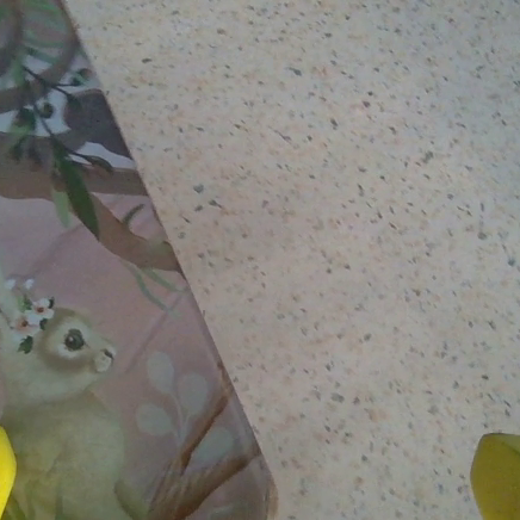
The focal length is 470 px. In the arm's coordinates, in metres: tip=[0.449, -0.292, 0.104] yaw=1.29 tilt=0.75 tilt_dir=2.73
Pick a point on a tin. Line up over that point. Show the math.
Tin: pixel (32, 239)
Spot straight below the gripper: (237, 453)
Gap right in the picture ≈ -0.048 m
Gap up in the picture ≈ 0.047 m
Picture right, in the arm's axes = (cos(yaw), sin(yaw)) = (cos(1.29), sin(1.29)) = (0.277, 0.961)
Picture up, in the arm's axes = (-sin(yaw), cos(yaw)) = (-0.961, 0.277)
Move = gap right * picture right + gap up * picture up = -0.048 * (0.277, 0.961) + 0.047 * (-0.961, 0.277) = (-0.058, -0.033) m
New position = tip + move = (0.449, -0.292) + (-0.058, -0.033) = (0.391, -0.325) m
Distance to move = sqrt((-0.058)^2 + (-0.033)^2) = 0.067 m
Lined up before moving (within 0.02 m)? 0.067 >= 0.02, so no
